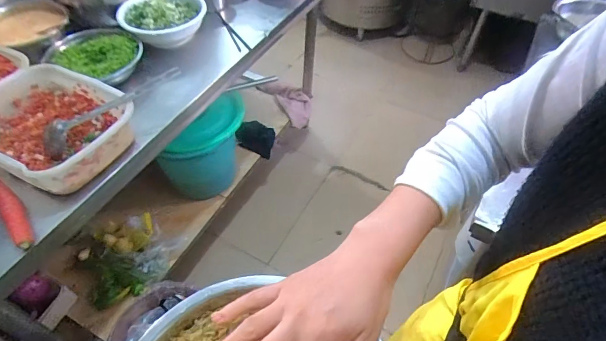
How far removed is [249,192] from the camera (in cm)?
157.9

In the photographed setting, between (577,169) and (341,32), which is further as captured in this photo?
(341,32)

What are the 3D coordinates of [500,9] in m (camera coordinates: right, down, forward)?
(1.193, -0.972, 2.246)

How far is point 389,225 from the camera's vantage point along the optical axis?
336 mm

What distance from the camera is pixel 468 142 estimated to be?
0.37 m

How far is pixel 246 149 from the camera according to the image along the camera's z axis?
5.151 feet

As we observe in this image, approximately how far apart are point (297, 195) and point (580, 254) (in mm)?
1492

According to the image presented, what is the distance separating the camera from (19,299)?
1069mm

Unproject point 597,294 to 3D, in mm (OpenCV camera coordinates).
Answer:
(163, 69, 206)

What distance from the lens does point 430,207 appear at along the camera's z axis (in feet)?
1.12

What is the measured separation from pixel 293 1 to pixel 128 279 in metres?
1.14

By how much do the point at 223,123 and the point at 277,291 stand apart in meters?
1.03

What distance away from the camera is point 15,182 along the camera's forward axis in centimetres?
75.4

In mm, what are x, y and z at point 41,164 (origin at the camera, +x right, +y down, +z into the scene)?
(-538, -11, 765)

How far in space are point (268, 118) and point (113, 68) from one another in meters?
0.80

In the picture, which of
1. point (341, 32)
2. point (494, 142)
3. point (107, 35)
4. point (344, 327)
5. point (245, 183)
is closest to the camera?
point (344, 327)

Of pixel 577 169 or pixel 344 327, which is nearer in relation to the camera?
pixel 577 169

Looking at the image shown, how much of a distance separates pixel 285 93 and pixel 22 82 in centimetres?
117.2

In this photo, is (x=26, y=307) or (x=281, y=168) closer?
(x=26, y=307)

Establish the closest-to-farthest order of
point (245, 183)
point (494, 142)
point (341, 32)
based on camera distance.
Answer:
point (494, 142)
point (245, 183)
point (341, 32)

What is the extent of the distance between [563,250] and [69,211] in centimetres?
83.7

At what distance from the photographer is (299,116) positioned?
71.98 inches

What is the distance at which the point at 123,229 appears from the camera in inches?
50.47
